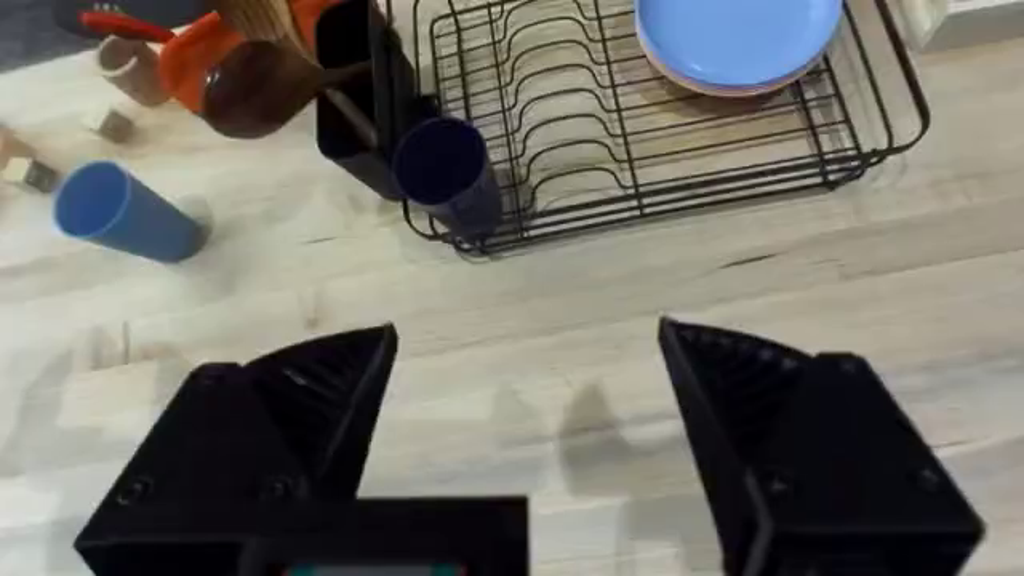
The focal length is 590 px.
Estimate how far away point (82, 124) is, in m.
0.650
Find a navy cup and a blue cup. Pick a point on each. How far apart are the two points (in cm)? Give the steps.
Navy cup: at (448, 173), depth ≈ 50.8 cm
Blue cup: at (130, 212), depth ≈ 52.3 cm
Difference across the image ≈ 28.9 cm
Depth difference = 52.3 − 50.8 = 1.5 cm
Distance = √(difference across the image² + depth difference²) = √(28.9² + 1.5²) = 28.9 cm
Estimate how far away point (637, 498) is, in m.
0.472
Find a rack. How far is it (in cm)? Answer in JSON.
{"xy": [642, 144], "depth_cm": 55.4}
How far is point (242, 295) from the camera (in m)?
0.587
